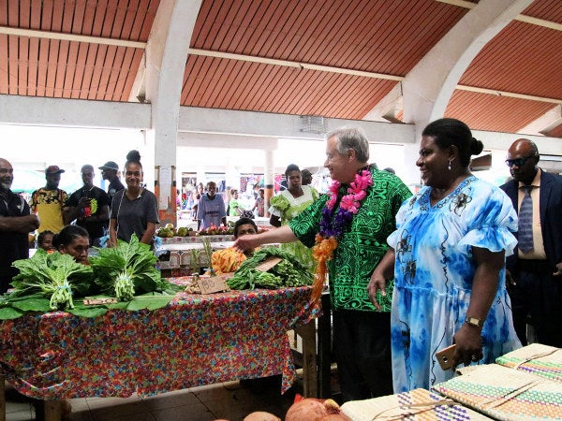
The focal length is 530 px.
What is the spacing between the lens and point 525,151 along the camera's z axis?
3736 millimetres

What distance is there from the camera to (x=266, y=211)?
15042mm

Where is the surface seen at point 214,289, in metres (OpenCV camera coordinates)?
(-0.41, 0.49, 3.24)

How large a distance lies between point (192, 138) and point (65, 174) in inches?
134

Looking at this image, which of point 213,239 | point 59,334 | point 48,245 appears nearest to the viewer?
point 59,334

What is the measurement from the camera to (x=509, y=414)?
1.28 meters

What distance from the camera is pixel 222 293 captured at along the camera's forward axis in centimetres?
326

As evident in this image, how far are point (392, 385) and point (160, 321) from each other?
133 cm

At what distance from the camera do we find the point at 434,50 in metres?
12.1

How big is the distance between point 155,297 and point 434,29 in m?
10.6

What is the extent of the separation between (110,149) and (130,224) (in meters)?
8.34

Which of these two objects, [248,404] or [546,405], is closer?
[546,405]

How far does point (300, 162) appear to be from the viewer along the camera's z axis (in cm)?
1827

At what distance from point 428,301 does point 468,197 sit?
1.58ft

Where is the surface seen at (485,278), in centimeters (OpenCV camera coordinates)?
(82, 27, 213)

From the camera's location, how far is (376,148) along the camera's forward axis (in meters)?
15.9

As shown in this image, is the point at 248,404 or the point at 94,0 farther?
the point at 94,0

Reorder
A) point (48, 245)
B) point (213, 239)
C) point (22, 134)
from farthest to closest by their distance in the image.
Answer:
point (22, 134) > point (213, 239) > point (48, 245)

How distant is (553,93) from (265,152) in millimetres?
8435

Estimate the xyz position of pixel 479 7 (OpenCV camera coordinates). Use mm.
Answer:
(4099, -4198, 10985)

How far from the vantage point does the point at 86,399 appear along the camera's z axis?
413cm

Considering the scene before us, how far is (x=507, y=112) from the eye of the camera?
50.3 ft

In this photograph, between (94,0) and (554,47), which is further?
(554,47)
